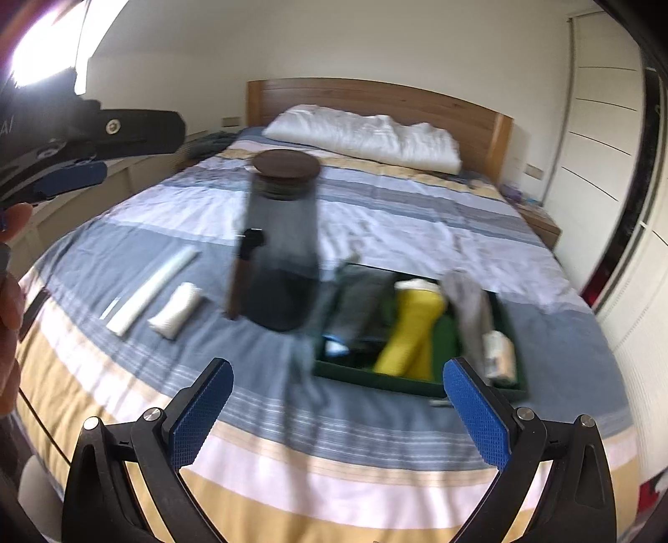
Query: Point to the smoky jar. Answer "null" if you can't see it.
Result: (283,246)
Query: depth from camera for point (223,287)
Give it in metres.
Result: 0.433 meters
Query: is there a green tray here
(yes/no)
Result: yes
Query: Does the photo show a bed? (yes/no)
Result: yes
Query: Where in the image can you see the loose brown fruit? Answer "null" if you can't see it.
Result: null
